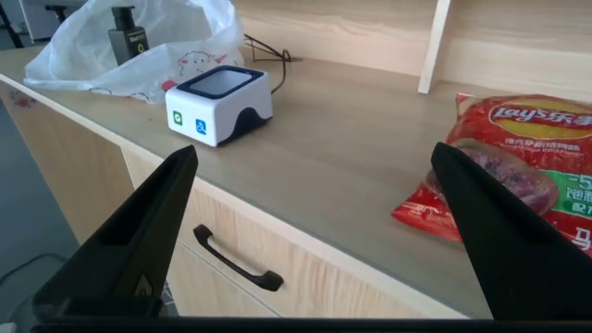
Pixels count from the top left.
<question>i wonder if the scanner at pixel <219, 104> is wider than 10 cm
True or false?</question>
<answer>True</answer>
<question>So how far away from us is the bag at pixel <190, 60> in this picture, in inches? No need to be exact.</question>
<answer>I'd estimate 20 in.</answer>
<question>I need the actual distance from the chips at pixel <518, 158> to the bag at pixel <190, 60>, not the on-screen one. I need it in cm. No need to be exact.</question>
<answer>About 47 cm.</answer>
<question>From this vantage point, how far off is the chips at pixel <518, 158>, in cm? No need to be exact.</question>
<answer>Depth: 23 cm.</answer>
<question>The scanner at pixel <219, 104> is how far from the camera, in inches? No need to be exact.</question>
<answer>Estimated at 14 in.</answer>
